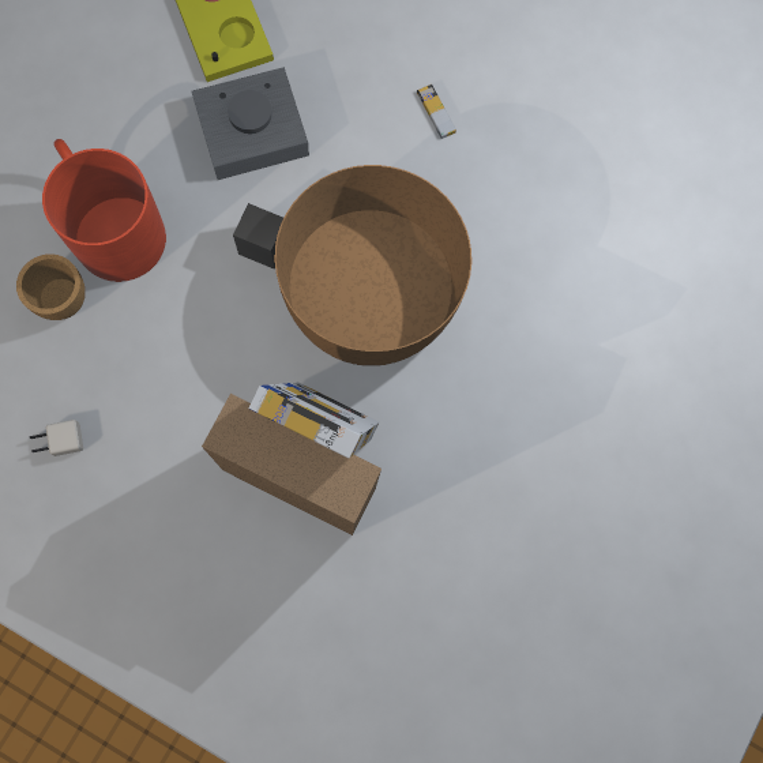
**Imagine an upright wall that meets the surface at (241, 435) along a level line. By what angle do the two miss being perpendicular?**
0°.

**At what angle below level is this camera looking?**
77°.

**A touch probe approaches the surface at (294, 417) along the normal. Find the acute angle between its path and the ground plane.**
75°.

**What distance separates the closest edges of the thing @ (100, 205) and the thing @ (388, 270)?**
11 cm.

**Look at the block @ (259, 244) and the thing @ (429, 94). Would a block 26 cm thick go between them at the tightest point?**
No.

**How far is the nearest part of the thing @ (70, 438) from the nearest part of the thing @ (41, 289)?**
9 cm.

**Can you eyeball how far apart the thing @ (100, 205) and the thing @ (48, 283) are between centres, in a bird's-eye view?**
8 cm.

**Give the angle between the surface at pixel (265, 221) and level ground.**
0°.

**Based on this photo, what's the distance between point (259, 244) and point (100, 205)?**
17 cm.

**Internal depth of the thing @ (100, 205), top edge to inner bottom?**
10 cm.

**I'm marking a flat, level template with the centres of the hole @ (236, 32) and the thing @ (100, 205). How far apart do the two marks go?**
24 cm.

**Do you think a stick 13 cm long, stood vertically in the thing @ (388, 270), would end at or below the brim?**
No.

